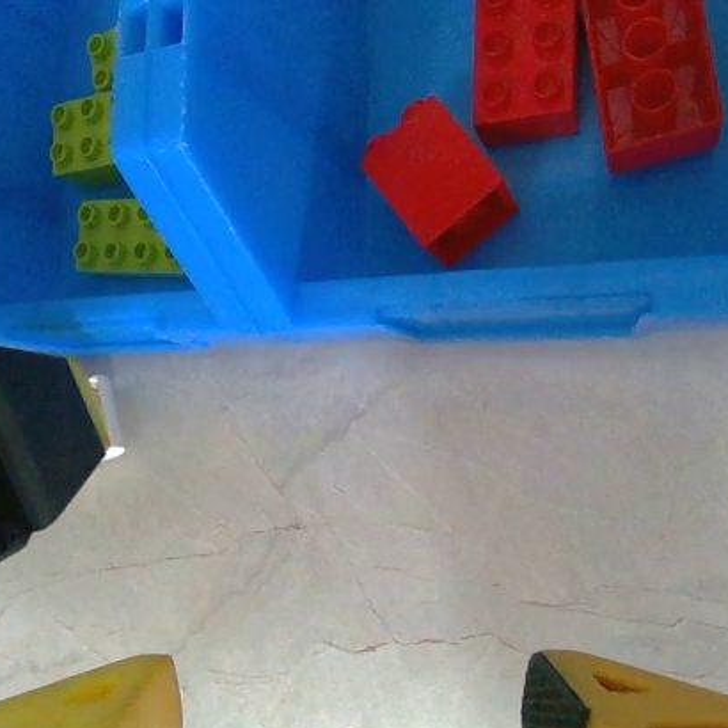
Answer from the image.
Measured from the camera's view, what's the offset of the lime green lego at (84, 123) from the red studded plastic brick at (430, 169) in left/right, up/down and forward/back?
[A] left 13.7 cm, up 4.8 cm, forward 7.4 cm
[B] right 13.7 cm, up 4.8 cm, forward 7.4 cm
[C] left 13.7 cm, down 4.8 cm, forward 7.4 cm
[D] right 13.7 cm, down 4.8 cm, forward 7.4 cm
[A] left 13.7 cm, up 4.8 cm, forward 7.4 cm

If the robot picked up the lime green lego at (84, 123) and carried it to the blue container at (253, 102), would that object end up farther from the camera or closer to it than where it started?
[A] closer
[B] farther
[A] closer

To get the blue container at (253, 102) to the horizontal middle of the wrist-camera image, which way does it need to be moved sideways?
[A] left
[B] right
[B] right

Robot gripper fingers open to 7.1 cm: is the red studded plastic brick at (430, 169) narrow enough to fit between them?
[A] Yes
[B] No
[A] Yes

